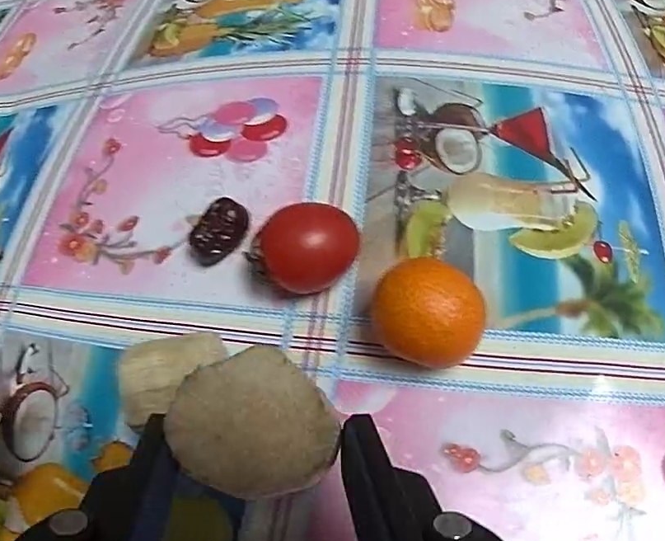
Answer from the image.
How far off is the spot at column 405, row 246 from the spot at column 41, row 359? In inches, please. Approximately 5.9 inches
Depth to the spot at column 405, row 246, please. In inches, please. Approximately 7.2 inches
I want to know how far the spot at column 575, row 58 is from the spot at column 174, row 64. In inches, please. Approximately 8.4 inches
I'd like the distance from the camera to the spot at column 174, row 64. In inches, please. Approximately 10.0 inches
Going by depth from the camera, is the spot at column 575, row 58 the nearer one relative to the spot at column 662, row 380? No
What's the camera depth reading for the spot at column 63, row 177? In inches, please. Approximately 8.8 inches
